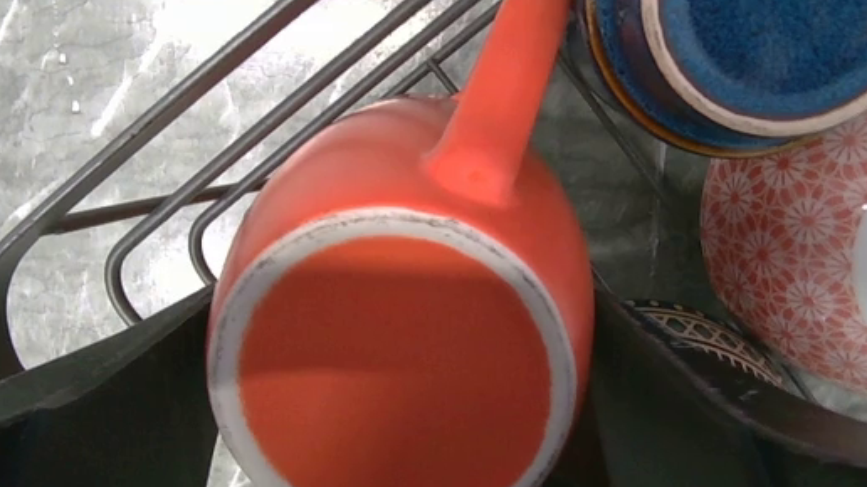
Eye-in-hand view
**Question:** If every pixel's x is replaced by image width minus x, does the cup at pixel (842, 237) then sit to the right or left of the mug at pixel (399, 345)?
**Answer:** Left

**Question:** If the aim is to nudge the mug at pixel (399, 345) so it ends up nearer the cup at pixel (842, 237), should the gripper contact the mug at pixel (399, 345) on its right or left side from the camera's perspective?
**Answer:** Left

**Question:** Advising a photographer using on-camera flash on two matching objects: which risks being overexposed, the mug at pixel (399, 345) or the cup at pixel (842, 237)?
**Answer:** The mug

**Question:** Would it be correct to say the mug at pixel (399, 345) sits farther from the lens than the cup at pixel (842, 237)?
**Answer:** No

